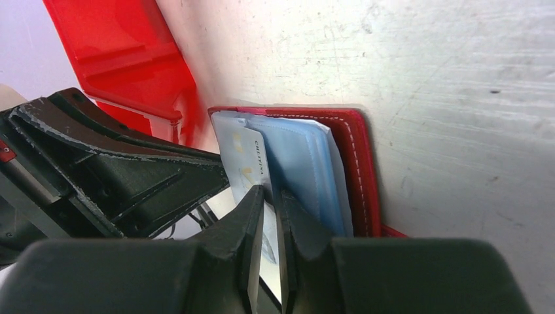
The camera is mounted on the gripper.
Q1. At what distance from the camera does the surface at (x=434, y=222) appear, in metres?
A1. I'd estimate 0.077m.

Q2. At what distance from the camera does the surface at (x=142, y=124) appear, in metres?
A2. I'd estimate 0.317m.

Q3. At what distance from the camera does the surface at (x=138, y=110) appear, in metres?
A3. I'd estimate 0.210m.

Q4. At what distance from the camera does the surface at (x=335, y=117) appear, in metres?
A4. I'd estimate 0.092m.

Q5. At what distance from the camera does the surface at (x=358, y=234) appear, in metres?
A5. I'd estimate 0.104m.

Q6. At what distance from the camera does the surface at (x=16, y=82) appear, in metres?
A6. I'd estimate 0.549m.

